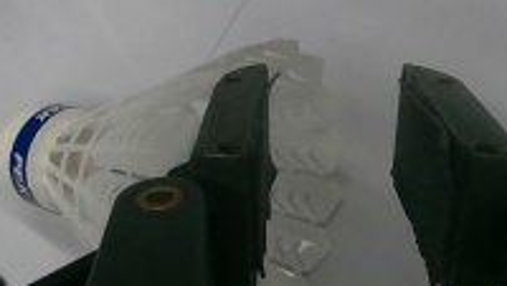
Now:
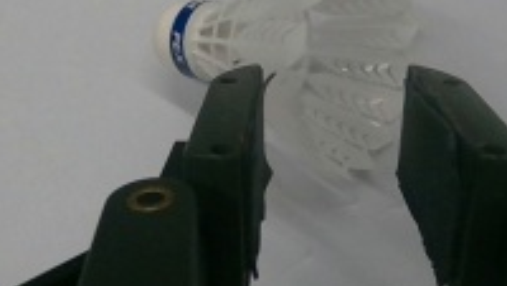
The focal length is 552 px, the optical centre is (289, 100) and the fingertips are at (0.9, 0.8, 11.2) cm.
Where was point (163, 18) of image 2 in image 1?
[3, 134]
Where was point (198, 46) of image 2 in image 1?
[46, 174]
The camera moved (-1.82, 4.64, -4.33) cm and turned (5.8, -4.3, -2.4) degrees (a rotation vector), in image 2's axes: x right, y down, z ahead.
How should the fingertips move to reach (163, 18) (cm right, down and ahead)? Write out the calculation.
Match in image 1: (3, 134)
Lens distortion: small
Without the rotation = (3, 134) rotated by (-5.8, 4.3, 2.4) degrees = (49, 178)
Shift in y = 178 - 18 = 160 px
Pixels from centre = 178 - 100 = 78 px
Depth = (focal length · move down - pixels from centre · move ahead) / shift = (552 · 4.64 - 78 · (-4.33)) / 160 = (2561.28 - (-337.74)) / 160 = 2899.02 / 160 = 18.1 cm
Right of the camera = (x - centre x) · depth / focal length = (163 - 289) · 18.1 / 552 = -4.1 cm
Down from the camera = (y - centre y) · depth / focal length = (18 - 100) · 18.1 / 552 = -2.7 cm
Offset = (right, down, depth) - fingertips = (-4.1, -2.7, 18.1) - (0.9, 0.8, 11.2) = (-5.0, -3.5, 6.9) cm
Between the fingers? no
